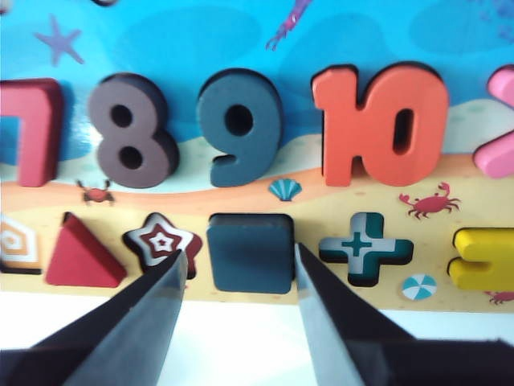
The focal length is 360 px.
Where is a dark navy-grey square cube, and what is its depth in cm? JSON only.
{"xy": [250, 252], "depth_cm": 14.2}
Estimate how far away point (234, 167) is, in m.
0.127
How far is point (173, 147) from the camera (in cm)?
13.1
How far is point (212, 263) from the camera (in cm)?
14.7
